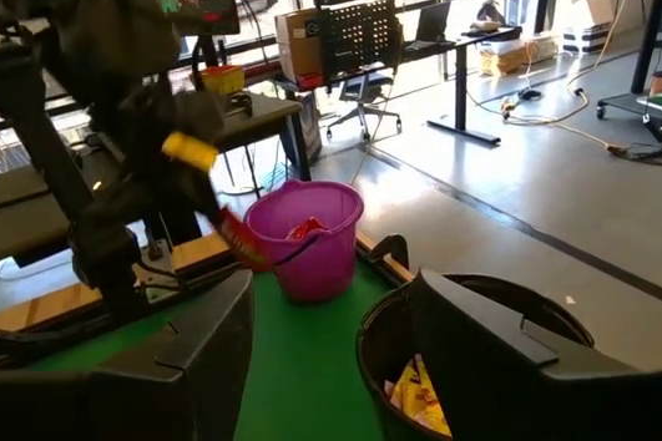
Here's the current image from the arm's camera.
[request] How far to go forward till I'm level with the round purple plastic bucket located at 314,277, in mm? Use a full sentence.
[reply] In the pointing direction, the distance still to close between the jaws and the round purple plastic bucket located at 314,277 is 384 millimetres.
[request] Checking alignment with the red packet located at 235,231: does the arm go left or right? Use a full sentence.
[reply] To grasp the red packet located at 235,231, the jaws have to slide left.
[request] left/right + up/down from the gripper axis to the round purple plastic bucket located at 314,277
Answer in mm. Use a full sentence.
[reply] The alignment correction needed for the round purple plastic bucket located at 314,277 in the gripper's own frame is 9 millimetres to the right and 211 millimetres down.
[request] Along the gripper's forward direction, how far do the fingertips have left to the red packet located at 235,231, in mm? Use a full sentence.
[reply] The approach depth from the fingertips to the red packet located at 235,231 is about 324 millimetres.
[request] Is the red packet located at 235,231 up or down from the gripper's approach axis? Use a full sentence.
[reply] For pointing at the red packet located at 235,231, the required vertical shift in the end effector's frame is down.
